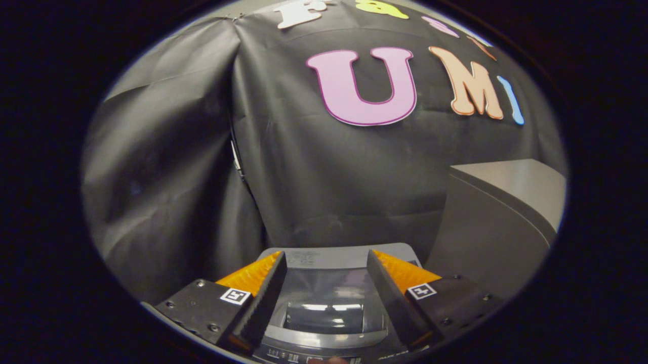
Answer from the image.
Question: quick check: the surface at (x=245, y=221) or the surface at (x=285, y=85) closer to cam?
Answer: The surface at (x=285, y=85) is nearer.

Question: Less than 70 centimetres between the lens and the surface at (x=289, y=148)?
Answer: yes

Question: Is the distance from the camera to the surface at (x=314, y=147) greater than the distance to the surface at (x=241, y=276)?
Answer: yes

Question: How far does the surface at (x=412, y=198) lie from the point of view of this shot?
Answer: Maybe 30.5 centimetres.

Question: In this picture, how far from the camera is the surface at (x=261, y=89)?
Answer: Depth: 24.5 centimetres.

